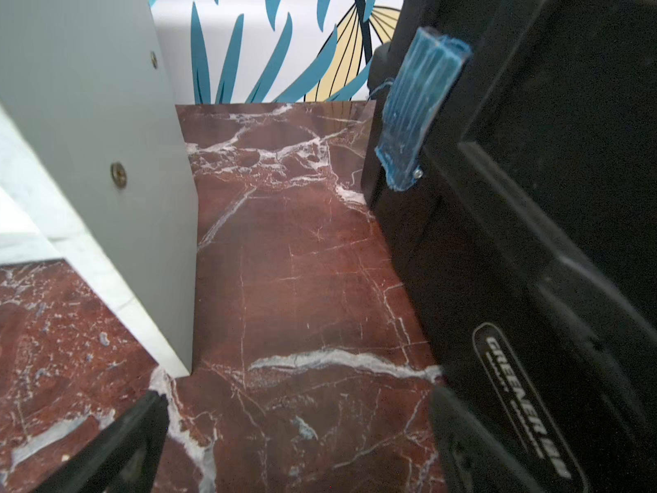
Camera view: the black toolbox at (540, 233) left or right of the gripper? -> Going by the photo, right.
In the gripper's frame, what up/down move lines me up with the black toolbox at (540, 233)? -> Move 49mm up.
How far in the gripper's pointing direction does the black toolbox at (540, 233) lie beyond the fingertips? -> Around 24mm forward.
